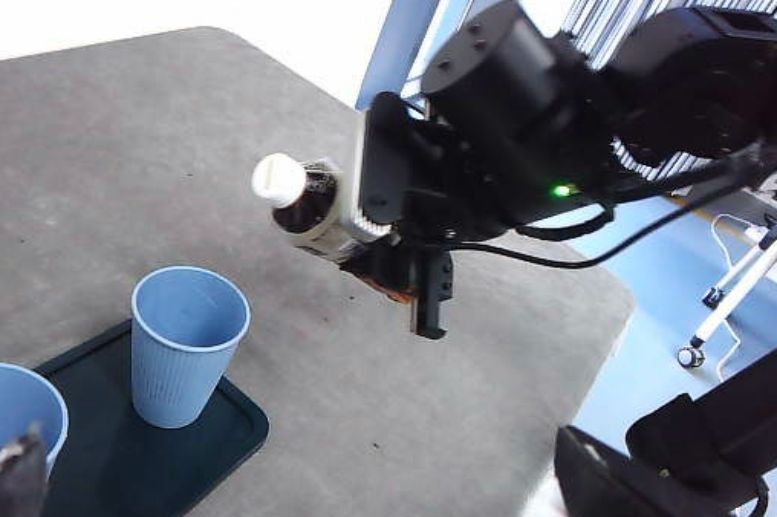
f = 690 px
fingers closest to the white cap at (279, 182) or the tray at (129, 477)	white cap
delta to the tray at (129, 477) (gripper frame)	0.126 m left, 0.237 m down and 0.318 m forward
